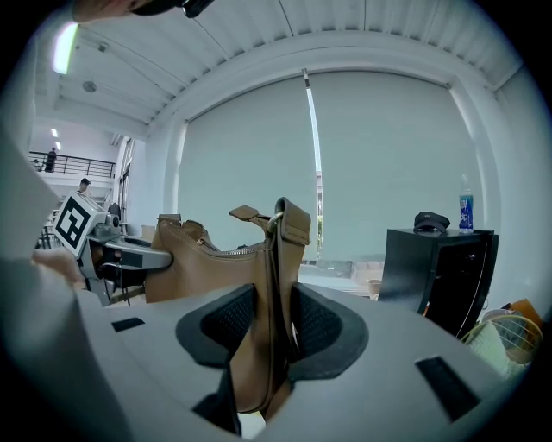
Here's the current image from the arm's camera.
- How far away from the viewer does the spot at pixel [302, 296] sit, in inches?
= 3.5
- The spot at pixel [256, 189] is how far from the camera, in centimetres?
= 112.0
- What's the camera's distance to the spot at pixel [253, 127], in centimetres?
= 112.4
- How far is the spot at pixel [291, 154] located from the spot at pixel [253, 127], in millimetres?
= 513
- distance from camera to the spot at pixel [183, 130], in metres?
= 1.437
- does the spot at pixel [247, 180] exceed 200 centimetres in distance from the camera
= No.
